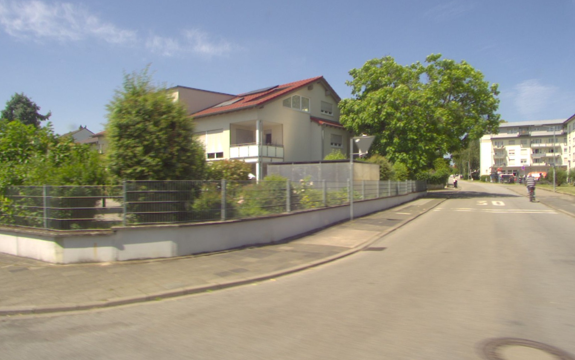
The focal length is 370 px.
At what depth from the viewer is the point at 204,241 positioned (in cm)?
778

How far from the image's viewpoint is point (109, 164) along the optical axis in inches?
288

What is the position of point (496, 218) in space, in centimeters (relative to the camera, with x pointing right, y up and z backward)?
(815, -144, -1408)

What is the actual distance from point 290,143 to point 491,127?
16.2 meters

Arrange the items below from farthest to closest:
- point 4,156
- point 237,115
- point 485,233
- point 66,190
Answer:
point 237,115
point 485,233
point 4,156
point 66,190

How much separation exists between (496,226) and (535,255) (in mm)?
4669

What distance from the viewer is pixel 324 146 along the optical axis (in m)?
30.9

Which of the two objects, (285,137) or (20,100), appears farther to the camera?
(20,100)

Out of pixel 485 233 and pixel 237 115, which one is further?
pixel 237 115

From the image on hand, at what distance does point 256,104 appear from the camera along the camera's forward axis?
26.1 meters

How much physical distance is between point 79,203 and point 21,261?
1429 mm

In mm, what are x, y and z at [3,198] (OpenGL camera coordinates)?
(-6017, -374, -8096)

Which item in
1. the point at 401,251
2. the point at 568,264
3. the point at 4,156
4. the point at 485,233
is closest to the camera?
the point at 568,264

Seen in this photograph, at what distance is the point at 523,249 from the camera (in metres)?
7.93

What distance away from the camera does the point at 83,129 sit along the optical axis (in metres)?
66.5

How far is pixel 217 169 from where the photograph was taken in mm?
11902

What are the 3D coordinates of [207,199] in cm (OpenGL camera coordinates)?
(-211, -48, -986)

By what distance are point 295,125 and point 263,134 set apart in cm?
266

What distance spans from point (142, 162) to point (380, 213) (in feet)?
39.2

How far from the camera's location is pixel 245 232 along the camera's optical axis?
28.0 ft

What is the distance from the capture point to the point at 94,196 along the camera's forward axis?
305 inches

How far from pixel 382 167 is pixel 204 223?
1591cm

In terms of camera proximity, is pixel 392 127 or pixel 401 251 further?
pixel 392 127
